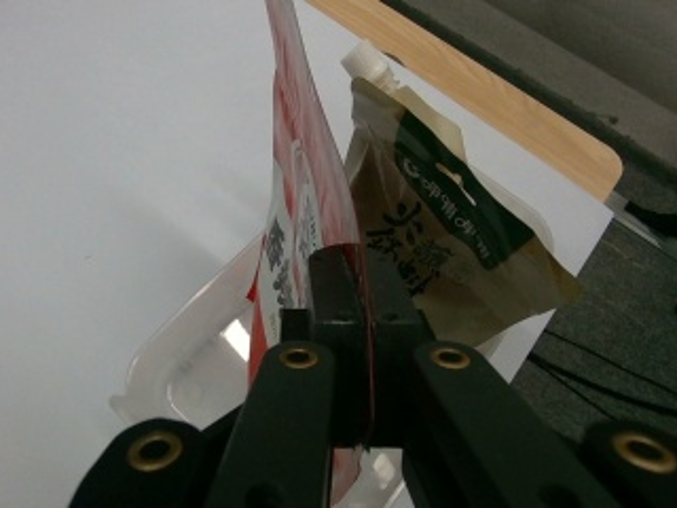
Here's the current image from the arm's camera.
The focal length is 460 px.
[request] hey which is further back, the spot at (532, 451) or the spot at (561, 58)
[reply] The spot at (561, 58).
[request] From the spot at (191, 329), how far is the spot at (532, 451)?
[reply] 25.7cm.
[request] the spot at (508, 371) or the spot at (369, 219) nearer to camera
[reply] The spot at (369, 219).
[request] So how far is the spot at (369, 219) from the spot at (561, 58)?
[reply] 149.4cm.
